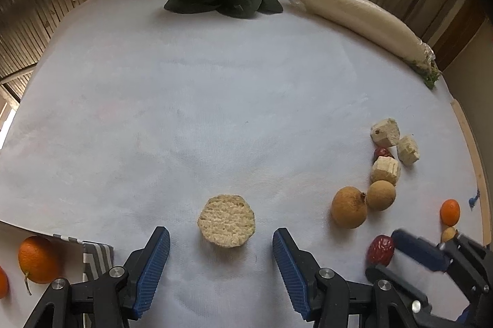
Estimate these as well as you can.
Would you say the round beige cut chunk is wider than 2 in? Format: JSON

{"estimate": false}

Which way, left or right, should the striped-rim tray @ x=93, y=259 be dragged across the image to reach the round beige cut chunk? Format: JSON

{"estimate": "right"}

